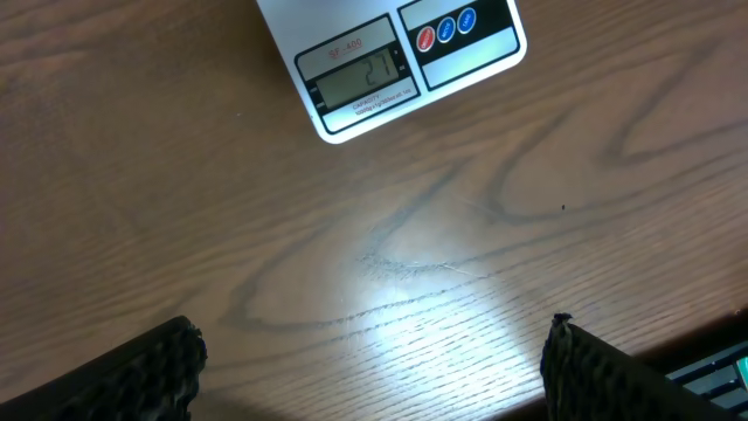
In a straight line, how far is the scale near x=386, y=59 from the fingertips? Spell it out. Eight inches
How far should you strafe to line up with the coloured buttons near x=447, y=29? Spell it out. Two inches to the right
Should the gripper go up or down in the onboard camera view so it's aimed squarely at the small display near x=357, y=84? Up
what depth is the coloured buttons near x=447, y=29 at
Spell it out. Ten inches
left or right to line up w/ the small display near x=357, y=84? Left
